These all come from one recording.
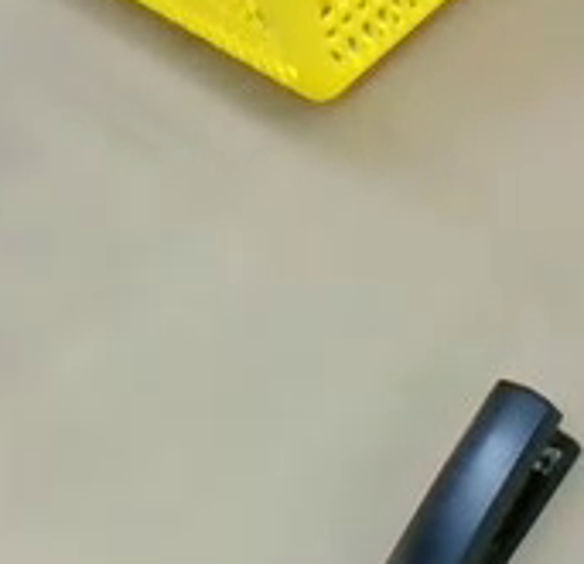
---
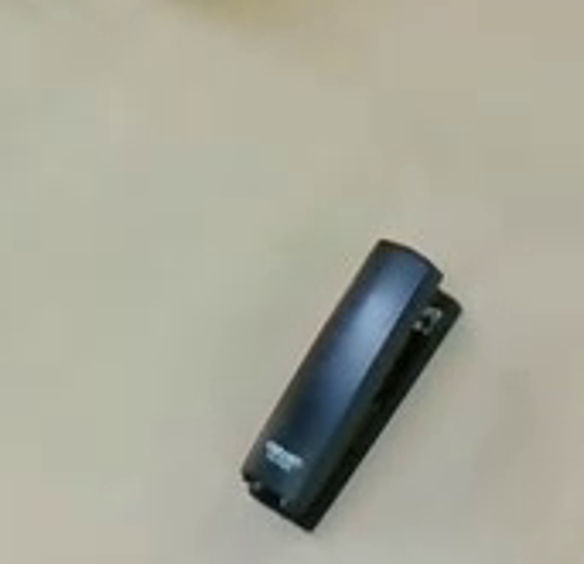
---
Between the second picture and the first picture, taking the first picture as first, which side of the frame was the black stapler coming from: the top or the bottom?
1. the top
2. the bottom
2

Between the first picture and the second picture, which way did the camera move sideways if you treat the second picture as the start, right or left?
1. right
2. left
2

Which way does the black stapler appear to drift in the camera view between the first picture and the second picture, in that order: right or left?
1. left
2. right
1

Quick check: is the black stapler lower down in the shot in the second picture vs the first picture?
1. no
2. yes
1

